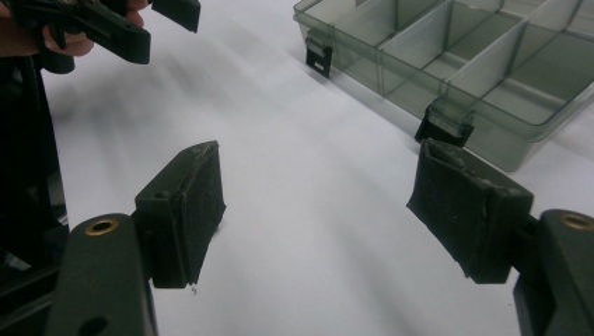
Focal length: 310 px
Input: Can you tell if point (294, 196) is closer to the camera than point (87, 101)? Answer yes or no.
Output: Yes.
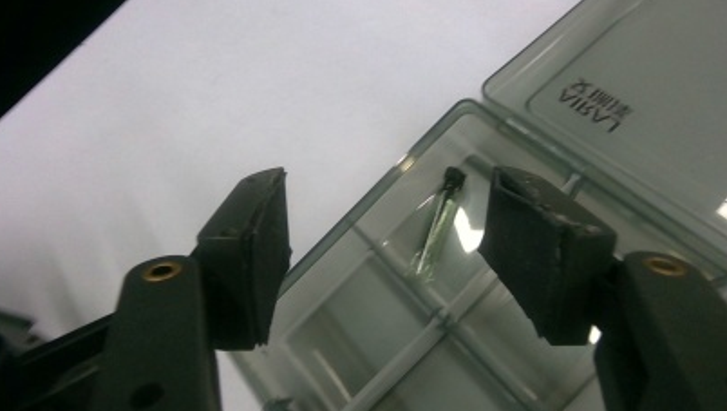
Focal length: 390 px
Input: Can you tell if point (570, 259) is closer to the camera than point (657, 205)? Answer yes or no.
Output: Yes.
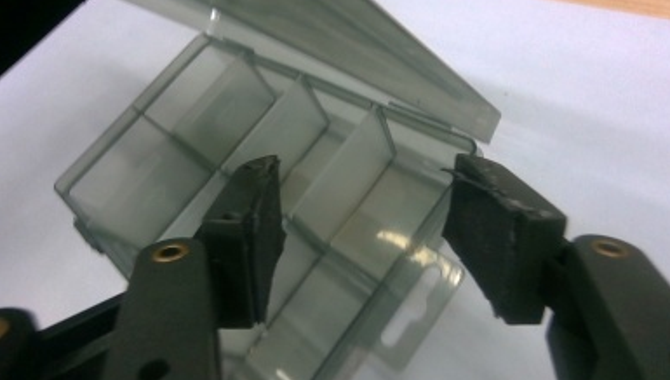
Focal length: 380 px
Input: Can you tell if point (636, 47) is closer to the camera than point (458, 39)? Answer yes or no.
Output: Yes.
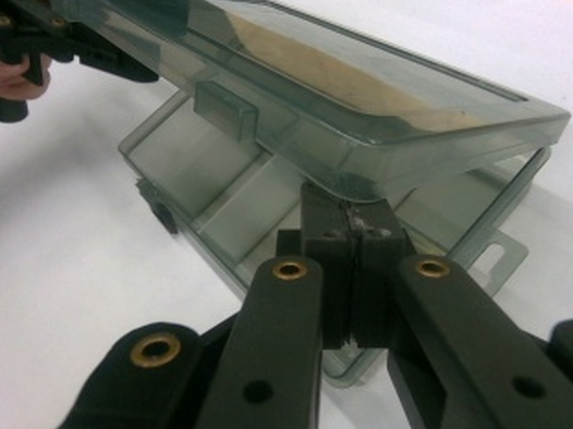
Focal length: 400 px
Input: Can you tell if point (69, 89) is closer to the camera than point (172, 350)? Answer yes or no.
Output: No.
